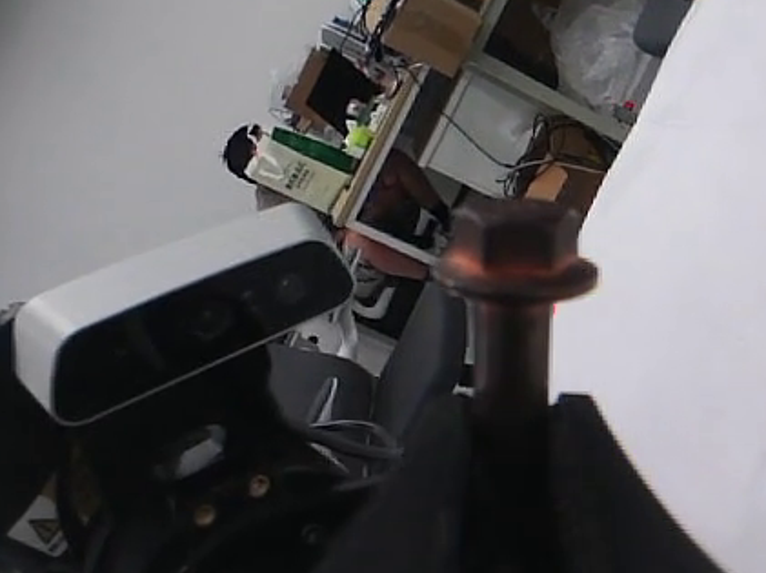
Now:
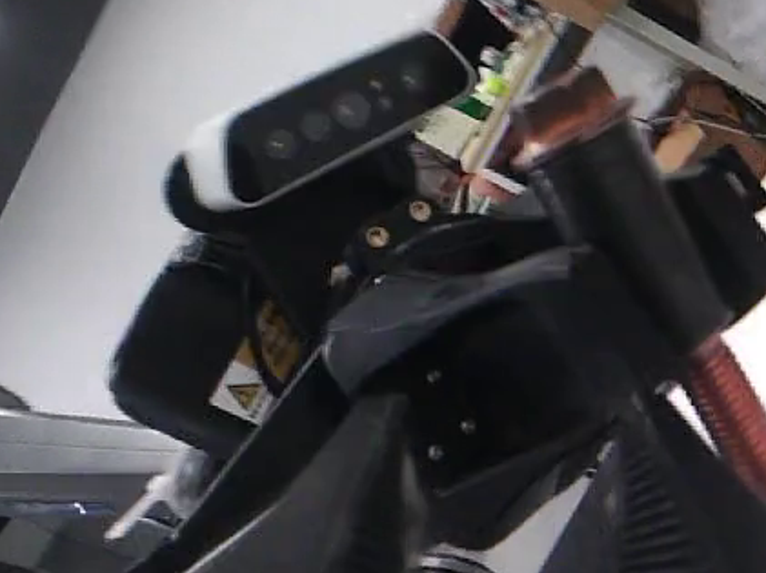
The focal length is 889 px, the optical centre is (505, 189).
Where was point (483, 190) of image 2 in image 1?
[356, 244]
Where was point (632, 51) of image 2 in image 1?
[496, 99]
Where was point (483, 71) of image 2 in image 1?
[349, 125]
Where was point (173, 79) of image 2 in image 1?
[13, 147]
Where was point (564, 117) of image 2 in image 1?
moved
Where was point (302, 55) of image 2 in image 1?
[155, 116]
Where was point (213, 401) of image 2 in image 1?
moved
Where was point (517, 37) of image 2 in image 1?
[382, 89]
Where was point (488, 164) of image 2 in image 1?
[359, 216]
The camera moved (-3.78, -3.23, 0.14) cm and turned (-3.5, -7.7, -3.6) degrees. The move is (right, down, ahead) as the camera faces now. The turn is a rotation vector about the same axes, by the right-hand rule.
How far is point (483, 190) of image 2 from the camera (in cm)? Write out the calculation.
Match in image 1: (356, 244)
Lens distortion: small
With the camera's turn undone = (356, 244) rotated by (3.5, 7.7, 3.6) degrees = (476, 184)
Parallax in x = 476 - 483 = -7 px, too small to triangulate
Depth by eye: about 282.9 cm
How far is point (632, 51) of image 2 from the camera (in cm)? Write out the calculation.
Match in image 1: (496, 99)
Lens distortion: small
With the camera's turn undone = (496, 99) rotated by (3.5, 7.7, 3.6) degrees = (624, 46)
Parallax in x = 624 - 632 = -8 px, too small to triangulate
Depth by eye: about 253.1 cm
